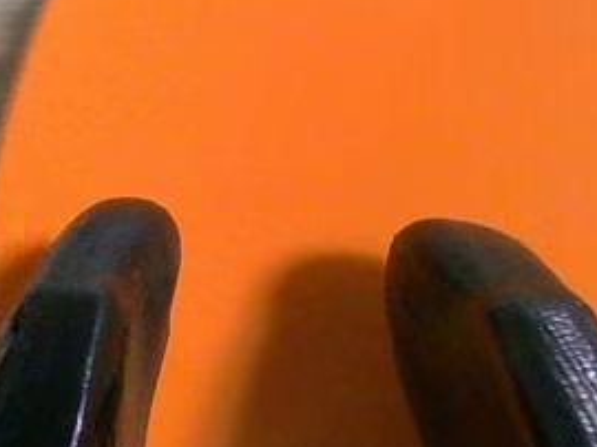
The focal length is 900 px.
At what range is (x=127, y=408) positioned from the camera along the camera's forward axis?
0.233 ft

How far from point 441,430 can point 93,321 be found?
0.113 feet

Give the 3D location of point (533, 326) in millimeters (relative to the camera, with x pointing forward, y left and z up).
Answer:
(73, -18, -8)

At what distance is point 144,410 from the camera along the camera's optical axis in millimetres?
82

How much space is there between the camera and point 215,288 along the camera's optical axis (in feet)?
0.366

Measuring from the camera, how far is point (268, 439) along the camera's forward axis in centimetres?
9.9

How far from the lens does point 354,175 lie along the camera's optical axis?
0.398 ft

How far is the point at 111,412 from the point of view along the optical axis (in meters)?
0.066

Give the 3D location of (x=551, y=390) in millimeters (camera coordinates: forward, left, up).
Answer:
(68, -18, -12)

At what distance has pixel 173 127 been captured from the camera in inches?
5.18

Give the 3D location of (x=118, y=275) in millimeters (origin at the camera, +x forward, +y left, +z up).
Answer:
(77, 16, -5)

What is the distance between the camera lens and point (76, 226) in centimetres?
9.0

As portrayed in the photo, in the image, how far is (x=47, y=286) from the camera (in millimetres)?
76
